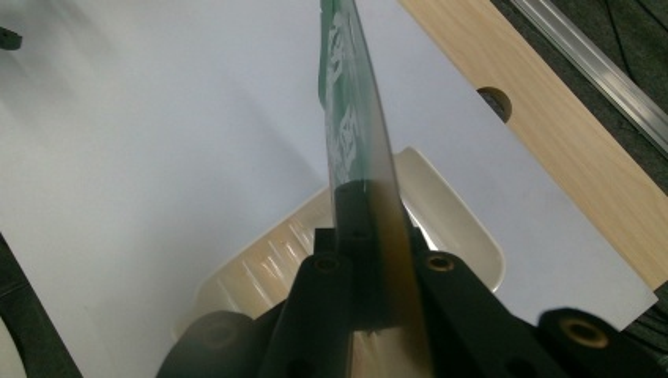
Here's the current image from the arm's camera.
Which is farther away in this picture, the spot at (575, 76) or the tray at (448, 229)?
The spot at (575, 76)
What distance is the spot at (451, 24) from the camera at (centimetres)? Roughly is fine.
Approximately 40 centimetres
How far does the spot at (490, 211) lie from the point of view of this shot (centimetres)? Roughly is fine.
Approximately 35 centimetres
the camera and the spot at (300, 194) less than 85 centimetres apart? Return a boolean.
True
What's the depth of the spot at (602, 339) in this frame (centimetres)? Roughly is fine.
Approximately 6 centimetres
